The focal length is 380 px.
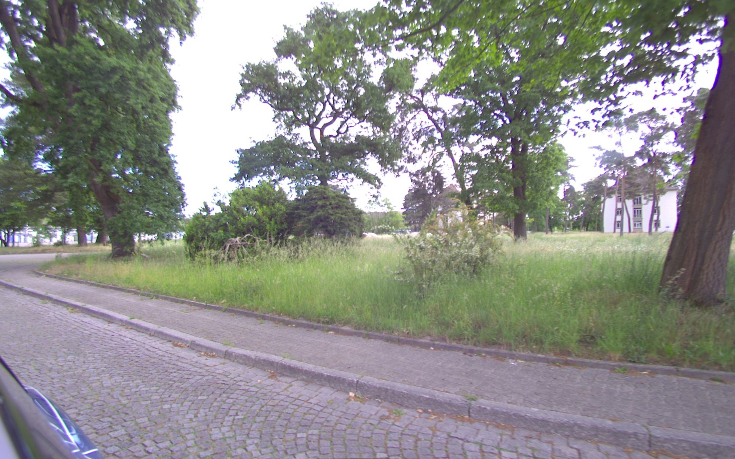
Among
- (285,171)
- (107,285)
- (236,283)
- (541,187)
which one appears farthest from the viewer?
(541,187)

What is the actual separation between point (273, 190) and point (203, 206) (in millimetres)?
3407

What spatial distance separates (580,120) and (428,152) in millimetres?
28642

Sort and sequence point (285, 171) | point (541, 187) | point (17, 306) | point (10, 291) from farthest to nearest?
point (541, 187) → point (285, 171) → point (10, 291) → point (17, 306)

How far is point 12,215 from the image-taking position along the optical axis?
1792 inches

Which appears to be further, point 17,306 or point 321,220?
point 321,220

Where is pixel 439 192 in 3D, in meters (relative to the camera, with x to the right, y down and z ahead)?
(7.76, -3.43, 38.13)

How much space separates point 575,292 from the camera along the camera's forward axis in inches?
270

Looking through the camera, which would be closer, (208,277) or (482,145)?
(208,277)

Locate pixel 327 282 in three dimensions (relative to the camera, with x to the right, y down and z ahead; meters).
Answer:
(-0.67, 1.03, 7.53)

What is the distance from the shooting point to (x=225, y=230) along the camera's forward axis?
1581cm

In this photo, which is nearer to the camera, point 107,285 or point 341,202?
point 107,285

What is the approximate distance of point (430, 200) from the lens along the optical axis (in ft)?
123

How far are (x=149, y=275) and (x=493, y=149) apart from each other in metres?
29.8

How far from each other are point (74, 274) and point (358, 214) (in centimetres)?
1068

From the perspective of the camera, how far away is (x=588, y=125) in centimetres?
658

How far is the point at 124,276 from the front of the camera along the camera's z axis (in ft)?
38.5

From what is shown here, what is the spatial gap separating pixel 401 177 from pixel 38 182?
3842cm

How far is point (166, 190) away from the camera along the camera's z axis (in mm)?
21139

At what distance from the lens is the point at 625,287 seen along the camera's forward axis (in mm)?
6426

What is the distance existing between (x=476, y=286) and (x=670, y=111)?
4259 mm

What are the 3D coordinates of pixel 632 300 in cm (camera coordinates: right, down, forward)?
(393, 102, 553)

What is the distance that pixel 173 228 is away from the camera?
2017cm
